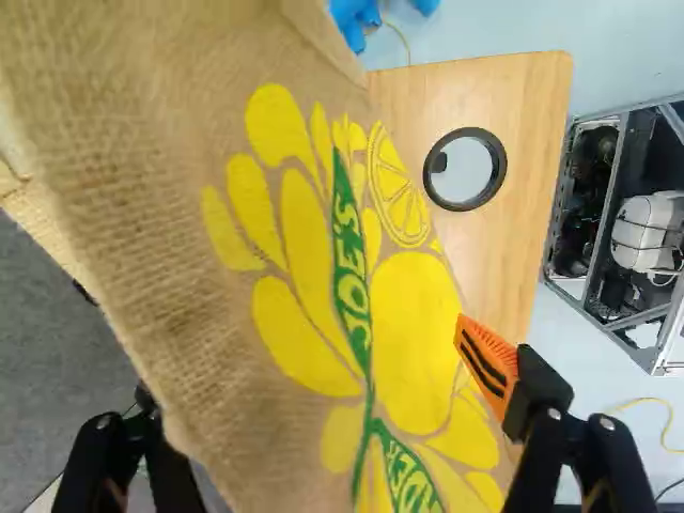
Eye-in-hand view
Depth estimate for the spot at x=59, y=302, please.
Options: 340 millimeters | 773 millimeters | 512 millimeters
340 millimeters
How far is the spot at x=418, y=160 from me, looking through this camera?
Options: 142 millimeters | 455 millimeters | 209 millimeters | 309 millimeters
309 millimeters
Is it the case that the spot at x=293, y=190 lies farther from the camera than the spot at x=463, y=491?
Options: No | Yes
No
